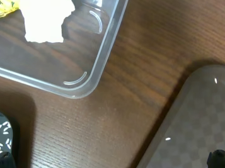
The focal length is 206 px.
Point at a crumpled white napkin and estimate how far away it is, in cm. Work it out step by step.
Position in the image: (43, 7)
Opposite edges: (20, 9), (74, 9)
Apparent size = 74 - 20 = 54 px
True size ≈ 6.3 cm
Depth = focal length × true size / apparent size = 206 × 6.3 / 54 = 24.0 cm
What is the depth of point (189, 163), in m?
0.258
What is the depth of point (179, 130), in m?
0.261
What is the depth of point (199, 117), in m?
0.265
